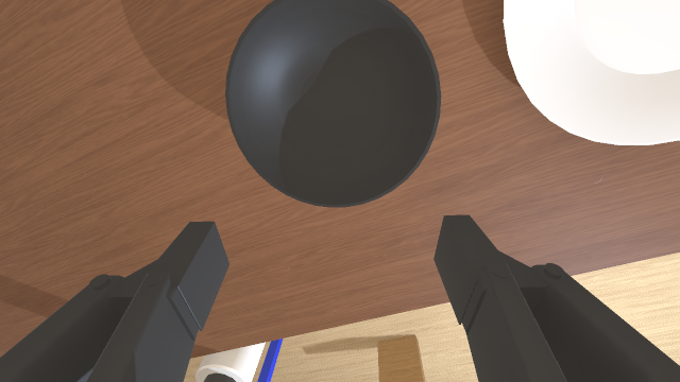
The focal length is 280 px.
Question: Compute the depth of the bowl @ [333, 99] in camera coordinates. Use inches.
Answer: The distance from the camera to the bowl @ [333, 99] is 10.1 inches.

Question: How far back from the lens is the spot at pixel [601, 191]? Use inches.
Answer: The spot at pixel [601, 191] has a depth from the camera of 10.9 inches.

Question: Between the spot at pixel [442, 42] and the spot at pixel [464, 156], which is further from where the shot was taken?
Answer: Of the spot at pixel [464, 156] and the spot at pixel [442, 42], the camera is farther from the spot at pixel [464, 156].

